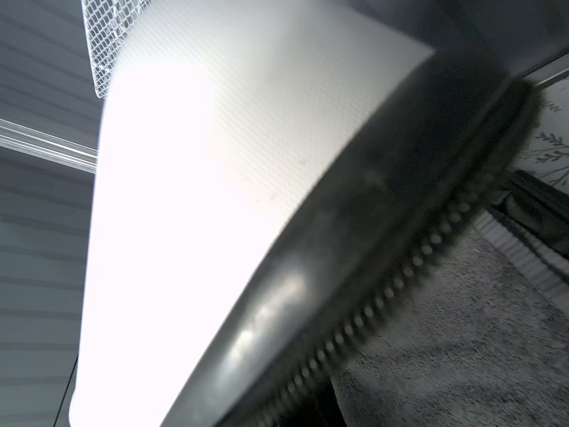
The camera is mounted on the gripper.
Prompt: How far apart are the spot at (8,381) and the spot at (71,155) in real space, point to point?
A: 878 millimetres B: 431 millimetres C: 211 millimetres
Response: B

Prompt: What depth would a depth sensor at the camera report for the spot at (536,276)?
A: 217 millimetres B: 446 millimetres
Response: A

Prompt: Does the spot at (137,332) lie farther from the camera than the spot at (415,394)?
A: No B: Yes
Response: A

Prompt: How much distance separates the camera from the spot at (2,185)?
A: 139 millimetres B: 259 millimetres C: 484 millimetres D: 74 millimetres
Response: C

